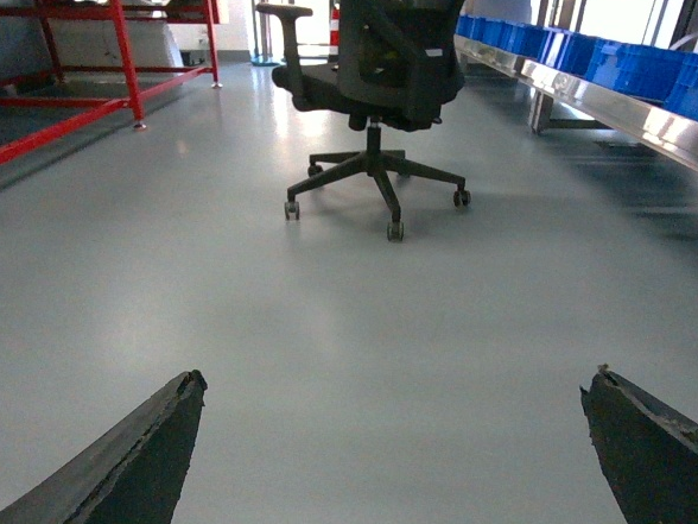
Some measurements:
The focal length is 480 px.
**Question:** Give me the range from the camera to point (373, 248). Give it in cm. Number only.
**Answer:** 144.3

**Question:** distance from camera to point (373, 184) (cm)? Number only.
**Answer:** 193.3

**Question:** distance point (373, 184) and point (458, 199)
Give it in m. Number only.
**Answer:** 0.370

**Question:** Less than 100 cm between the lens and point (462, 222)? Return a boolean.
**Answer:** False

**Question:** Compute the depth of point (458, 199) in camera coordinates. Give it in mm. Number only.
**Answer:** 1730

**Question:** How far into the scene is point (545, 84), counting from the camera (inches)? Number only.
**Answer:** 83.8

